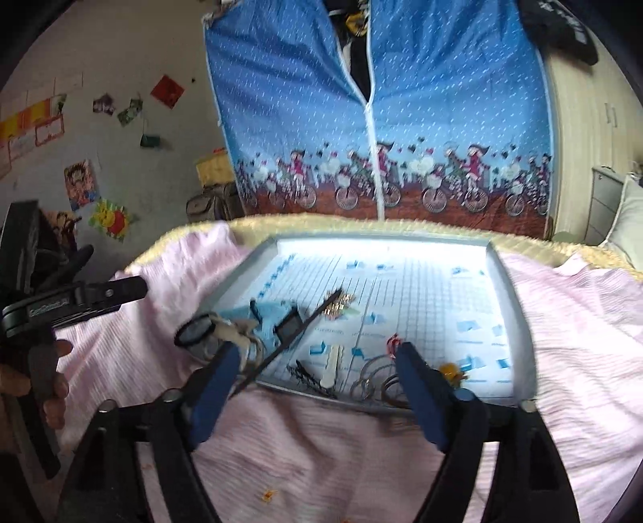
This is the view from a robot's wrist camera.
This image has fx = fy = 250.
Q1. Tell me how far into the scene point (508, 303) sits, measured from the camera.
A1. Somewhere near 209 millimetres.

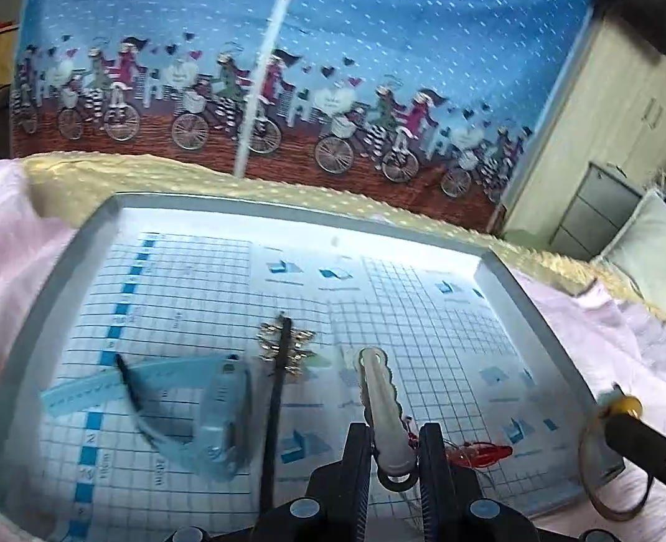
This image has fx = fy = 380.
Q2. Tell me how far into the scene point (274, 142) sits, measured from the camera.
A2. Somewhere near 900 millimetres.

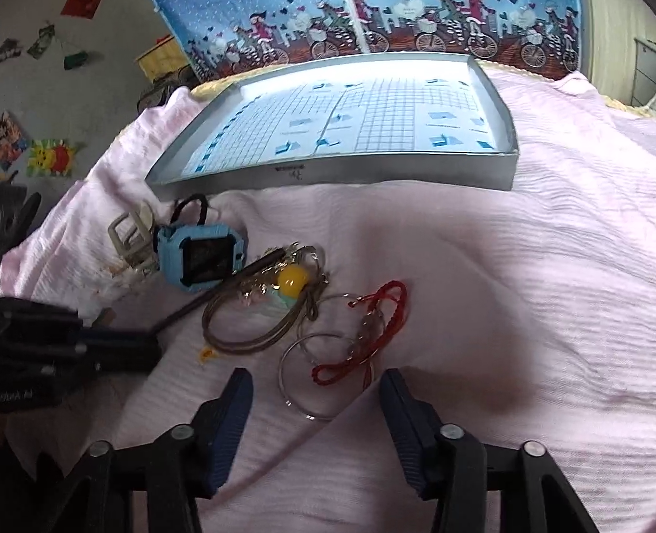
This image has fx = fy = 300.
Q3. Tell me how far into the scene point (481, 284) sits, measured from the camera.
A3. Somewhere near 135 millimetres.

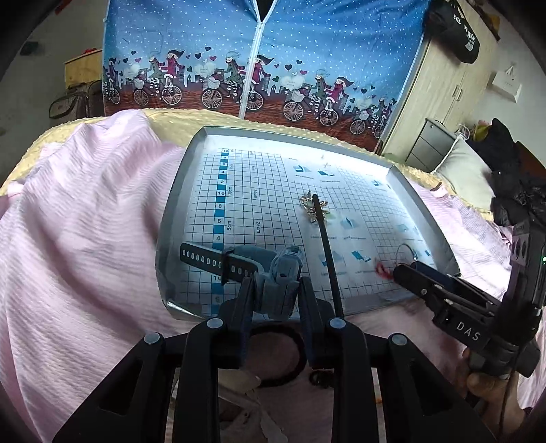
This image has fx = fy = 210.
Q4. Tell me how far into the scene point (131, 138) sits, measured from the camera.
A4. Somewhere near 183 millimetres.

